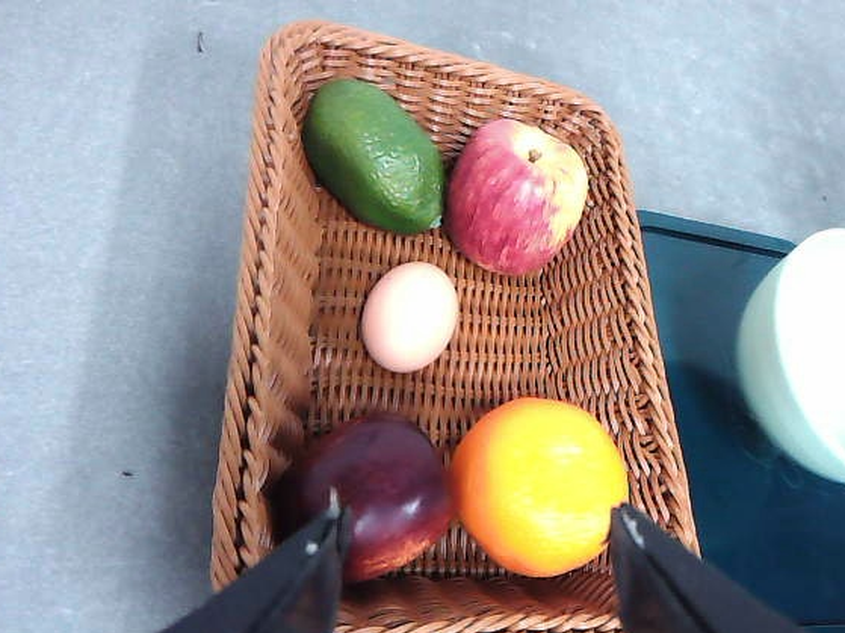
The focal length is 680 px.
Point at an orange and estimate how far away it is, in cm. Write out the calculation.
Location: (537, 469)
Edge pixels: (478, 422), (603, 547)
Apparent span = sqrt((603 - 478)^2 + (547 - 422)^2) = 177 px
Real span: about 7.3 cm
Distance from the camera = focal length * real span / apparent span = 680 * 7.3 / 177 = 28.0 cm
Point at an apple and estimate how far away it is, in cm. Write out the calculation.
Location: (517, 185)
Edge pixels: (481, 264), (546, 133)
Apparent span = sqrt((546 - 481)^2 + (264 - 133)^2) = 146 px
Real span: about 7.5 cm
Distance from the camera = focal length * real span / apparent span = 680 * 7.5 / 146 = 34.9 cm
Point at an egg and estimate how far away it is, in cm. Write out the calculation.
Location: (410, 316)
Edge pixels: (371, 356), (449, 278)
Apparent span = sqrt((449 - 371)^2 + (356 - 278)^2) = 110 px
Real span: about 5.3 cm
Distance from the camera = focal length * real span / apparent span = 680 * 5.3 / 110 = 32.8 cm
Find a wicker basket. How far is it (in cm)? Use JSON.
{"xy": [567, 331], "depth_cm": 37.3}
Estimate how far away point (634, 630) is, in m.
0.110
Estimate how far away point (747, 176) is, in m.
0.524
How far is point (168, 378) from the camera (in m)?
0.310
